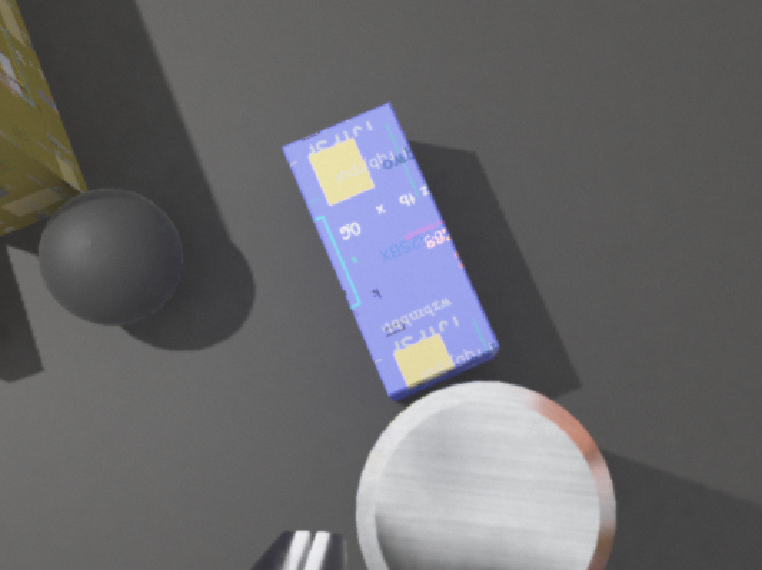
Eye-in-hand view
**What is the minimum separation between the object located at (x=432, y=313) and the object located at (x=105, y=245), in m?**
0.043

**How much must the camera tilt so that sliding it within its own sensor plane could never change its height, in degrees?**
10

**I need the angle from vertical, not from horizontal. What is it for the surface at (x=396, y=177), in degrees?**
90

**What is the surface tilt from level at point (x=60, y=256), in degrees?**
26

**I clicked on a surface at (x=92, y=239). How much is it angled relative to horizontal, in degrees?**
6

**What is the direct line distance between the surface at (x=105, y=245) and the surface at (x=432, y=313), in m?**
0.102

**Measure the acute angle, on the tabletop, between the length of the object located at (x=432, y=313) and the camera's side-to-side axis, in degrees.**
67

